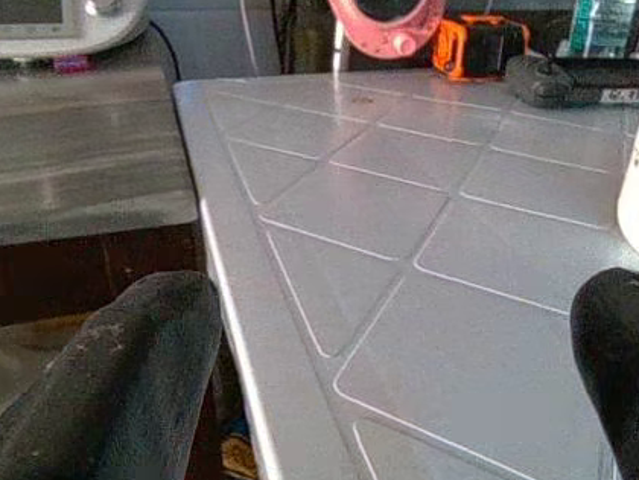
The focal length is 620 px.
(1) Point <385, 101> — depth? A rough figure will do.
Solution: 62 centimeters
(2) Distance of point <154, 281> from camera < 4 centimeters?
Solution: No
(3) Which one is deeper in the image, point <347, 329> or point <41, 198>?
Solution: Point <41, 198>
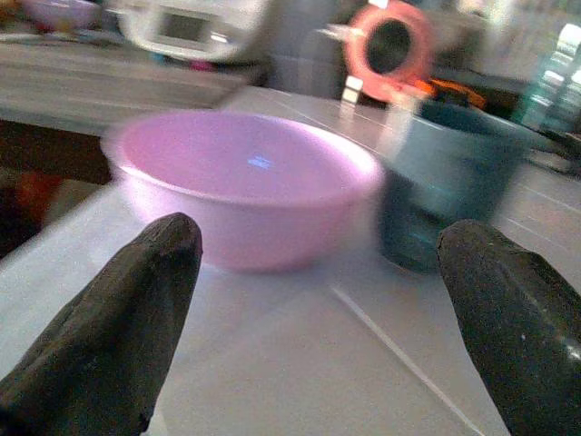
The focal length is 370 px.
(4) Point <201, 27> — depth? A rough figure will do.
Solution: 71 centimeters
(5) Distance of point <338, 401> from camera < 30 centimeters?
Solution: Yes
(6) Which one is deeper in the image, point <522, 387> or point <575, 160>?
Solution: Point <575, 160>
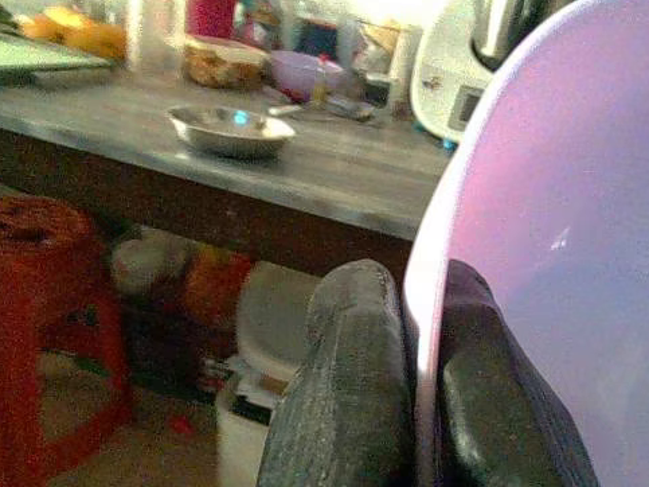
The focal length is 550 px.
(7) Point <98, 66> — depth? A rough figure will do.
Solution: 84 centimeters
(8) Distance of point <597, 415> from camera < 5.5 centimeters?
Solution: No
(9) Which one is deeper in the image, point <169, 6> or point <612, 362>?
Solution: Point <169, 6>
